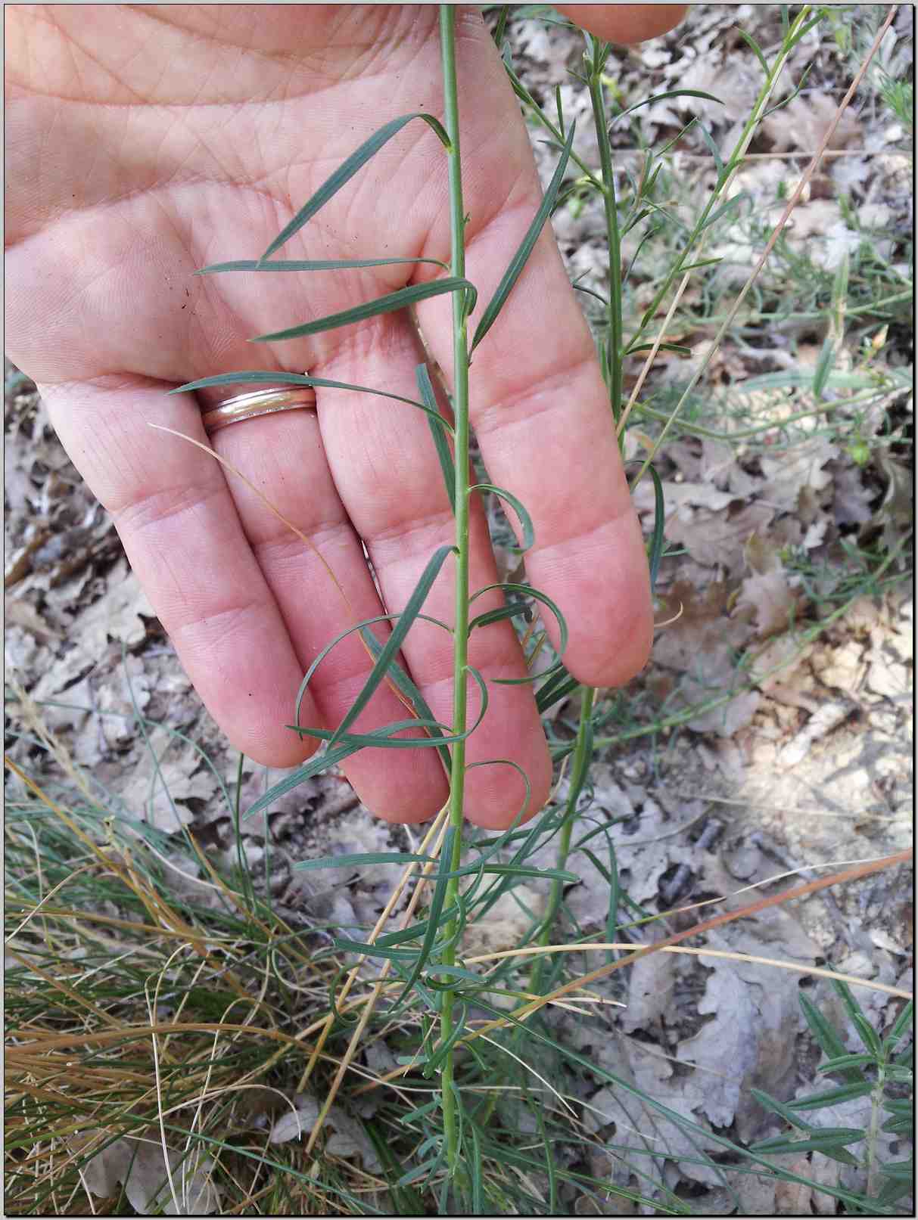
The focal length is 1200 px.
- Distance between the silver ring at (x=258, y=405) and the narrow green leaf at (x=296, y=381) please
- 70 millimeters
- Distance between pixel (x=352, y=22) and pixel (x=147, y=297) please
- 62 millimeters
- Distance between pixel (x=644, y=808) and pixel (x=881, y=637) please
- 78 millimeters
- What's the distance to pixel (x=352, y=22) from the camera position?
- 208 millimeters
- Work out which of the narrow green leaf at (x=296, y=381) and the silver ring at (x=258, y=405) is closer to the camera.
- The narrow green leaf
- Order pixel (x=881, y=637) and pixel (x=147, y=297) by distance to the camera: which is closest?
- Pixel (x=147, y=297)
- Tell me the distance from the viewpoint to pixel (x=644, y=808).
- 295 millimeters
